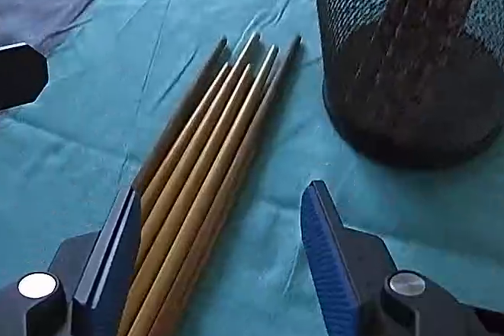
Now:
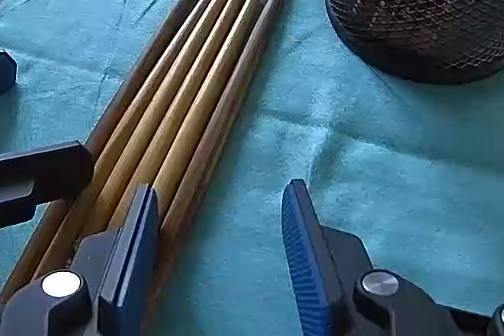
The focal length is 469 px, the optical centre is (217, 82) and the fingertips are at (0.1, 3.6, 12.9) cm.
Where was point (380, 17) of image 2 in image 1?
[366, 111]
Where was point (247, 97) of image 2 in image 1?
[246, 182]
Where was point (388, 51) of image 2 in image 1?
[374, 140]
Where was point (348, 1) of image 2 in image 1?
[339, 95]
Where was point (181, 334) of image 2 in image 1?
out of view
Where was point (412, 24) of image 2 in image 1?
[394, 118]
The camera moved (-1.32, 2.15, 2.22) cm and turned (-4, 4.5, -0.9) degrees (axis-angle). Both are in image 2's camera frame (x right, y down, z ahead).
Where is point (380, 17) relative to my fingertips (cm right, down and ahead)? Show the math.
Same point in image 1: (366, 111)
Lens distortion: too large to triangulate
Depth ≈ 14.3 cm
Right of the camera ≈ 5.2 cm
Down from the camera ≈ -2.1 cm
From the fingertips = (right, down, depth) - fingertips = (5.2, -2.1, 14.3) - (0.1, 3.6, 12.9) = (5.1, -5.7, 1.4) cm
Is that point where the fingertips would close? no
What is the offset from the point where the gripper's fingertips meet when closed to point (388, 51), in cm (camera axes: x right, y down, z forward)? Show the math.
Same point in image 1: (374, 140)
Lens distortion: too large to triangulate
Depth ≈ 14.8 cm
Right of the camera ≈ 5.7 cm
Down from the camera ≈ -1.0 cm
From the fingertips = (right, down, depth) - fingertips = (5.7, -1.0, 14.8) - (0.1, 3.6, 12.9) = (5.6, -4.6, 1.9) cm
Is that point where the fingertips would close? no
